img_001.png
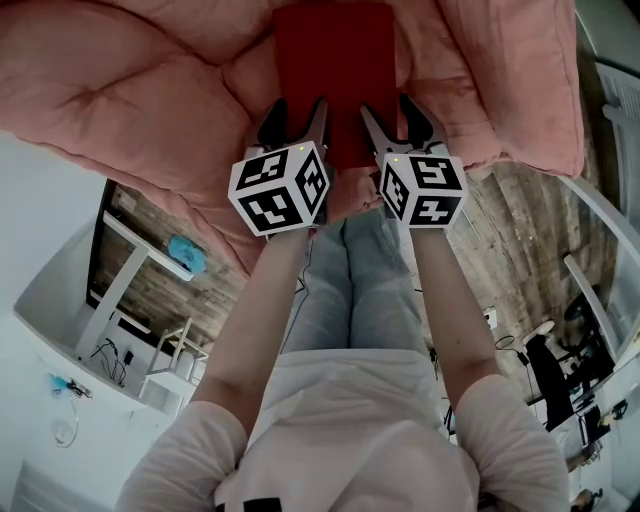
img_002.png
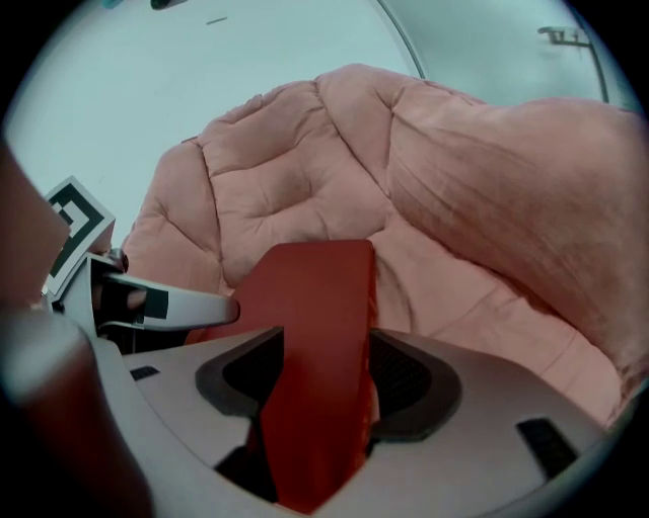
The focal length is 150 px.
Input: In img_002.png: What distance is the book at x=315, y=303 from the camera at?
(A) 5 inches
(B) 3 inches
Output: (A)
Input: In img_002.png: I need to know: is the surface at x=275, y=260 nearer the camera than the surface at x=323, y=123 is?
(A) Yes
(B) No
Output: (A)
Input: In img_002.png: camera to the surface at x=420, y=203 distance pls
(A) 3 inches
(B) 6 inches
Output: (B)
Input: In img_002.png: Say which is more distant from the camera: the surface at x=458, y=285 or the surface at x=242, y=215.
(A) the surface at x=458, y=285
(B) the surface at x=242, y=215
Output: (B)
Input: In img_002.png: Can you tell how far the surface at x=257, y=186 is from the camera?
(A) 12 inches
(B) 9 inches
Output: (A)
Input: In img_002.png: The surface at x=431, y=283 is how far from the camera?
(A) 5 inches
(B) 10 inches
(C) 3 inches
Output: (A)
